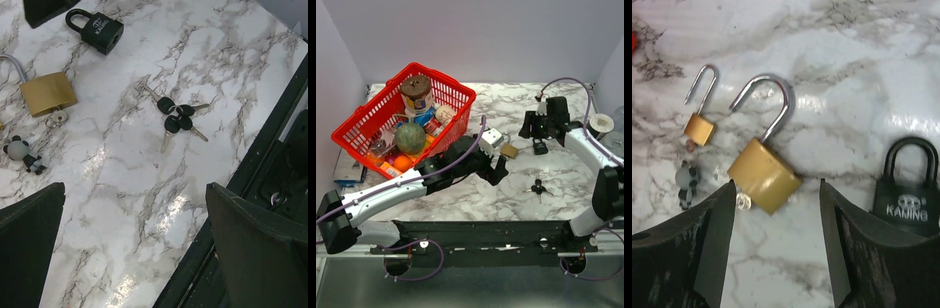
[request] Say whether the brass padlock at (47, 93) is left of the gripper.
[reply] yes
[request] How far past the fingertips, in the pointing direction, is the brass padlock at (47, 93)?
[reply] ~21.3 cm
